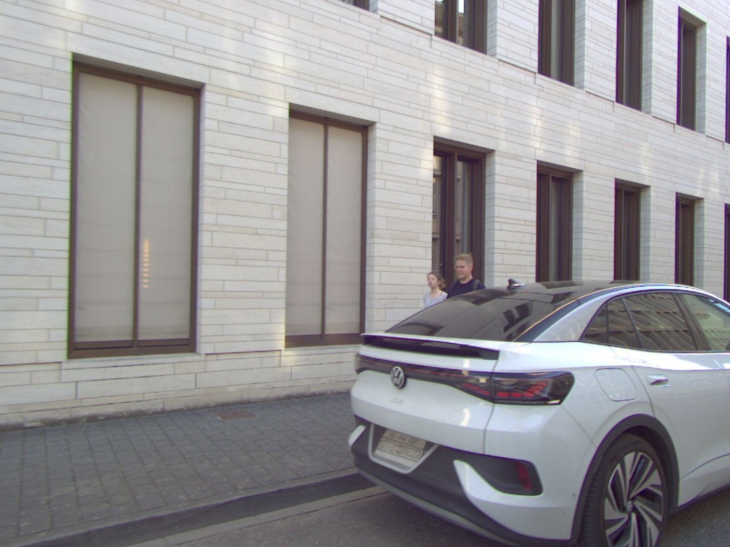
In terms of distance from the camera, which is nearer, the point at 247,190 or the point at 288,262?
the point at 247,190

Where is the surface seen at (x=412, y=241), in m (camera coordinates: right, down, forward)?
(0.70, -0.45, 7.57)

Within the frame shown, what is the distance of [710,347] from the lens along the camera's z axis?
3426mm

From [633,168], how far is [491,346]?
10.0 metres

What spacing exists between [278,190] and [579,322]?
170 inches

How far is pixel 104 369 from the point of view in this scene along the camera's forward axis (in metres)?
5.28

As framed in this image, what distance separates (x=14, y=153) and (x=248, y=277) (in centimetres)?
260

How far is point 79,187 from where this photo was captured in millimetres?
5350

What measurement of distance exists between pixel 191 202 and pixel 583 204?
7.39m

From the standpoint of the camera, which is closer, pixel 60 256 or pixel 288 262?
pixel 60 256

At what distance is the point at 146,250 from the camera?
5759 mm

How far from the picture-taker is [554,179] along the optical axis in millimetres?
10206

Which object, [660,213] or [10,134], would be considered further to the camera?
[660,213]

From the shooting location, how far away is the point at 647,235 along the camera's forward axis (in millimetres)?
11236

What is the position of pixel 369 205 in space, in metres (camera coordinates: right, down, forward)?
(0.06, -0.93, 7.27)

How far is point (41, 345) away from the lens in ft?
16.3

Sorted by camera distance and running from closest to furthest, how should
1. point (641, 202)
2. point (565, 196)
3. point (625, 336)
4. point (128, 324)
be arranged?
point (625, 336) < point (128, 324) < point (565, 196) < point (641, 202)

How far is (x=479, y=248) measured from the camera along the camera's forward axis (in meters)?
8.65

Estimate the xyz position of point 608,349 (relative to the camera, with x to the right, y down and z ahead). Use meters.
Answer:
(1.41, 0.43, 2.97)

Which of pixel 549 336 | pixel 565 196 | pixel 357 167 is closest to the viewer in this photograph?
pixel 549 336

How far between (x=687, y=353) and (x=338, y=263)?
4.60 metres

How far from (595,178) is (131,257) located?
8.58m

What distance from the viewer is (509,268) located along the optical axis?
343 inches
